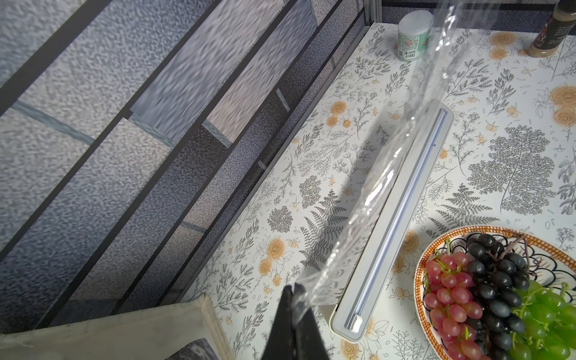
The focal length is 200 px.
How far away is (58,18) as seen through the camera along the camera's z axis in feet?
0.699

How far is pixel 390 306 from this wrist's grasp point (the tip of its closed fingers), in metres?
0.314

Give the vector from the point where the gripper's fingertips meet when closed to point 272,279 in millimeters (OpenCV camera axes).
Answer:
(-37, 141, 315)

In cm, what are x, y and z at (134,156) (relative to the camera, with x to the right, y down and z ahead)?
(-24.4, -3.2, 31.6)

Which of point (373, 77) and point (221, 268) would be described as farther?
point (373, 77)

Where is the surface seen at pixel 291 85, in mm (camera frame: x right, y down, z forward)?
(2, -221, 515)

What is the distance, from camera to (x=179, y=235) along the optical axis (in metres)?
0.434

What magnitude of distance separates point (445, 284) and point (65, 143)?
0.526 metres

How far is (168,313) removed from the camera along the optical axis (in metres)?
0.354

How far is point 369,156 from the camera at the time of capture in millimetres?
439

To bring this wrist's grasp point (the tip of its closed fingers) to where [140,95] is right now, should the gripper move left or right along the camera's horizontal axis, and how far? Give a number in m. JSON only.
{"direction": "left", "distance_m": 0.217}

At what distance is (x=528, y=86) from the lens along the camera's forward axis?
37.8cm

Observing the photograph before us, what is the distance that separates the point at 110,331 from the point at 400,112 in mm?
606

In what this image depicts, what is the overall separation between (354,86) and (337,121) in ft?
0.350

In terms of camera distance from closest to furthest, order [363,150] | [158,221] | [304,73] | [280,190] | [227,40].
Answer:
[227,40] < [158,221] < [363,150] < [280,190] < [304,73]

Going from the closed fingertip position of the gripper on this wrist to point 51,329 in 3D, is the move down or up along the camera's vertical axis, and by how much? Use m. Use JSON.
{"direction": "down", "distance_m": 0.103}

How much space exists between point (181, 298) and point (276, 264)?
252 millimetres

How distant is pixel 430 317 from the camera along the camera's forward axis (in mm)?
285

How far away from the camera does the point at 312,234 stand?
0.417m

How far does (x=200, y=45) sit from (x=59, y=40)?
0.161m

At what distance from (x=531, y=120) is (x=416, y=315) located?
0.375m

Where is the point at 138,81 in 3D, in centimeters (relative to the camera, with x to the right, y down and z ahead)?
(-21.4, -12.8, 28.3)

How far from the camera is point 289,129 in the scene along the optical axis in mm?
574

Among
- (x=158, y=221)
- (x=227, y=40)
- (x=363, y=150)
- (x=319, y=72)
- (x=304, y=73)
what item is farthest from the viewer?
(x=319, y=72)

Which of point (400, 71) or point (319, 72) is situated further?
point (319, 72)

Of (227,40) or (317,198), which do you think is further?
(317,198)

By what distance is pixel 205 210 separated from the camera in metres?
0.461
